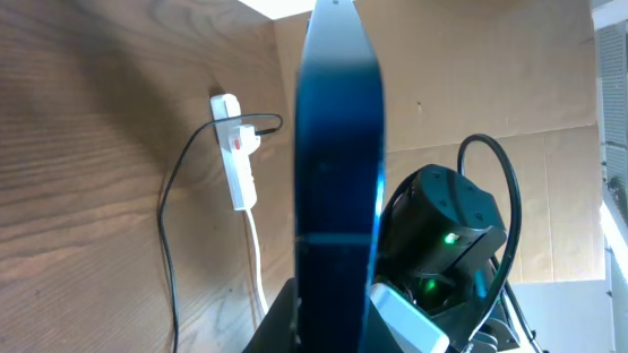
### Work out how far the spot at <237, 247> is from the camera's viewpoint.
Looks like 66.7 centimetres.

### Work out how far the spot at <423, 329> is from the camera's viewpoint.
Looks like 16.1 centimetres.

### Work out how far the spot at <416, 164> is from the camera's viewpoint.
Looks like 98.9 centimetres.

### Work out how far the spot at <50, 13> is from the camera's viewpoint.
Looks like 35.4 centimetres.

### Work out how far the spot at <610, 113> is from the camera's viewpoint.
Looks like 301.7 centimetres.

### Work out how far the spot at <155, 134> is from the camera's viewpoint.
Looks like 48.5 centimetres.

